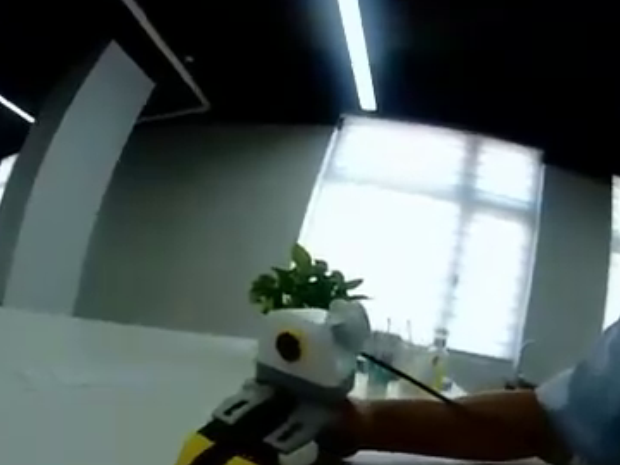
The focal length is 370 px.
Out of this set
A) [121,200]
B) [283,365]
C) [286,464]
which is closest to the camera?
[286,464]

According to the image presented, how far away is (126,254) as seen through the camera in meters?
3.03

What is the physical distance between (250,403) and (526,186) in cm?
275.9

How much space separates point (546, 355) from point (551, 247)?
78.1cm

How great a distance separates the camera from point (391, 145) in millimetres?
2817

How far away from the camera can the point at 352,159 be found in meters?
2.87

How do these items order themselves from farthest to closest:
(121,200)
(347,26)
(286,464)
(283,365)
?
(121,200), (347,26), (283,365), (286,464)

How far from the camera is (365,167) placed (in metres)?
2.81

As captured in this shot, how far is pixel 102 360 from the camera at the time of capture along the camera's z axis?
19.23 inches

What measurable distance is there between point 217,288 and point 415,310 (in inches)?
57.77

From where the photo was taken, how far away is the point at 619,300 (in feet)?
6.16

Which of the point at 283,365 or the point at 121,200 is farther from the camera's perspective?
the point at 121,200

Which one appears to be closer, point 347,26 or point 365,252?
point 347,26

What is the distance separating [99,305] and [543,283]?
3681 millimetres

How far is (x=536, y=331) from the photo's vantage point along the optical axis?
1989 millimetres

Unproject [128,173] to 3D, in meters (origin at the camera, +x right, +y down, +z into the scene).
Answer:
(-1.882, -0.689, 3.390)

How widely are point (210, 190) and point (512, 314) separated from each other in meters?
2.53

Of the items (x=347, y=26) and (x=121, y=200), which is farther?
(x=121, y=200)

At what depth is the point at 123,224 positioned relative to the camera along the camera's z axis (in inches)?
124.52

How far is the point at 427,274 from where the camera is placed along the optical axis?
2401 mm

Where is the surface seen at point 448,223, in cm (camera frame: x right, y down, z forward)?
(98.0, -8.8, 248.4)

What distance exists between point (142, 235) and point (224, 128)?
1.17 meters

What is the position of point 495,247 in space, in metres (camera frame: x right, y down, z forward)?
(1.290, 0.068, 2.333)
